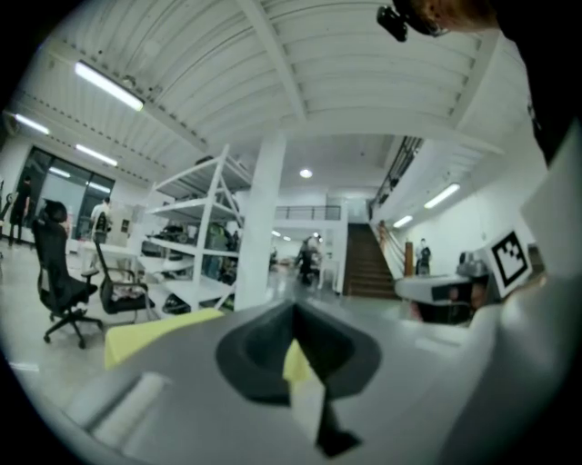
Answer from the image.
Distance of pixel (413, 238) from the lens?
The z-distance from the camera to pixel (413, 238) is 3.94 m.
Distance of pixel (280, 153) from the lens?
The z-distance from the camera to pixel (280, 153) is 1.61 m.
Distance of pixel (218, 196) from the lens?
The z-distance from the camera to pixel (218, 196) is 1.27 m.
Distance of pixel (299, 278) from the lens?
The z-distance from the camera to pixel (299, 278) is 4.33 m.
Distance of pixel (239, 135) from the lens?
The z-distance from the camera to pixel (239, 135) is 1.81 m.
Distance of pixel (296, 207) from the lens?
The z-distance from the camera to pixel (296, 207) is 7.97 m.
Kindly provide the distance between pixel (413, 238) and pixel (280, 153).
Going straight from pixel (413, 238) to pixel (280, 153) covers 5.19 m.
